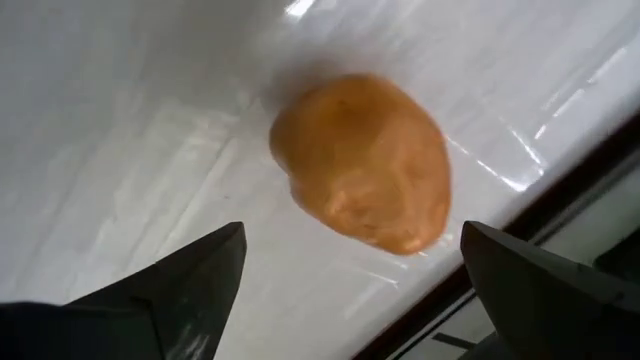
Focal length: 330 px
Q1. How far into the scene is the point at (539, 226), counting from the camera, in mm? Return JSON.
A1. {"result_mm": 248}

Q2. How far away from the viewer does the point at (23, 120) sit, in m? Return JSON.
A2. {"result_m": 0.135}

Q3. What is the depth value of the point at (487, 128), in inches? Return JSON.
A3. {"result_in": 7.9}

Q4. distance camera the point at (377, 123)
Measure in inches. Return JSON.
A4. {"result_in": 5.0}

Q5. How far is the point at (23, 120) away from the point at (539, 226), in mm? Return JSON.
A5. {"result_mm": 317}

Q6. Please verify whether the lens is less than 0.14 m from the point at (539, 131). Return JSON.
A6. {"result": false}

